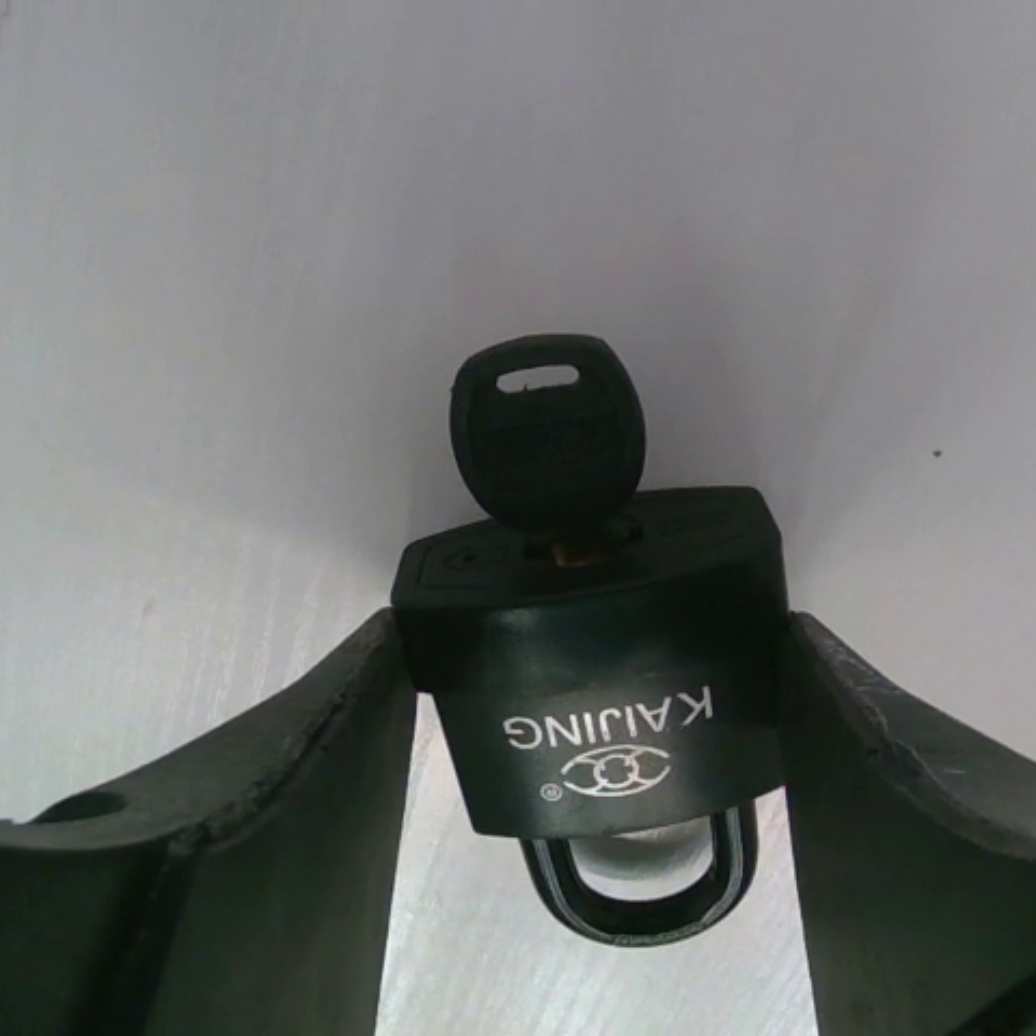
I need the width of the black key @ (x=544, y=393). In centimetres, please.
2.6 cm
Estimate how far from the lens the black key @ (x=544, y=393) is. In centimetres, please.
12.5 cm
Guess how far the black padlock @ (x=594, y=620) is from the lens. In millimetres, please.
126 mm
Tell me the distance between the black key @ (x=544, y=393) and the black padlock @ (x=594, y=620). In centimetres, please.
3.1 cm
